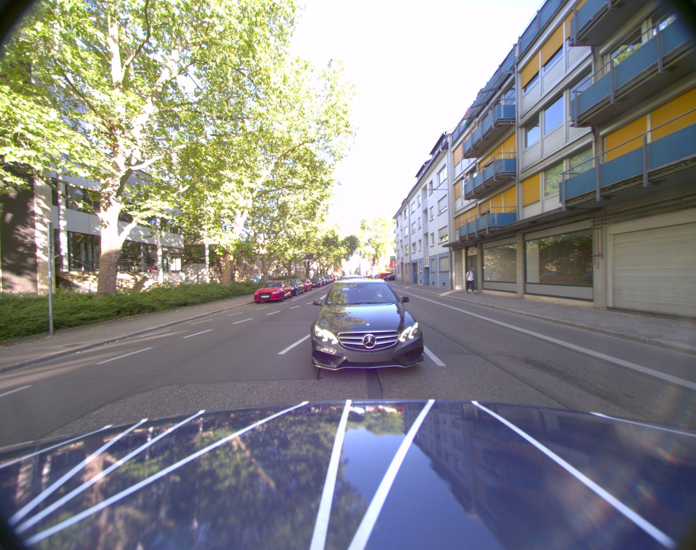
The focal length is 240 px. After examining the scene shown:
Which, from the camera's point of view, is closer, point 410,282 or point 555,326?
point 555,326

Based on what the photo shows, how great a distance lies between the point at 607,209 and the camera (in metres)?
8.07

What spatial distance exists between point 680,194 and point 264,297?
664 inches

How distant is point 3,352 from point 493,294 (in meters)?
19.7

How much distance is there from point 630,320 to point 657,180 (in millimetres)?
4150

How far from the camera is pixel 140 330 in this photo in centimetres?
844

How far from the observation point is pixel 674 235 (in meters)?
6.62

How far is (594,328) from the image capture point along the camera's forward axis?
6.76 meters

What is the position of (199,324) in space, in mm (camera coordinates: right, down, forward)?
(-6021, 1848, 9796)

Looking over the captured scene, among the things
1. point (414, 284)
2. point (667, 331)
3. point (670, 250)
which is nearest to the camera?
point (667, 331)

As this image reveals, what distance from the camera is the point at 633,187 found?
20.7 feet

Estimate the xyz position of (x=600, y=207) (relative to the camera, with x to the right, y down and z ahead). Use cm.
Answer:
(800, -223, 780)

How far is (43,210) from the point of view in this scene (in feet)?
43.8

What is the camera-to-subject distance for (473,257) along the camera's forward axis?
1762 cm

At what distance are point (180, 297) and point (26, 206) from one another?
915 cm

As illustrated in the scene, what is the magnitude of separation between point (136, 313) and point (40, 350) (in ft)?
12.7

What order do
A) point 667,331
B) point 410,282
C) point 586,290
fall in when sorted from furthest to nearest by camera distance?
point 410,282 > point 586,290 > point 667,331

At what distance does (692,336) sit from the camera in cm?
559

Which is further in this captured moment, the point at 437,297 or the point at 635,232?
the point at 437,297

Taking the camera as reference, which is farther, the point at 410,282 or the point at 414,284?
the point at 410,282

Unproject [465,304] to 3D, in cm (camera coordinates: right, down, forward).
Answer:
(642, 147, 1348)

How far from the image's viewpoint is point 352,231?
61.2 meters

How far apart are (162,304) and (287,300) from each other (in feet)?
25.8
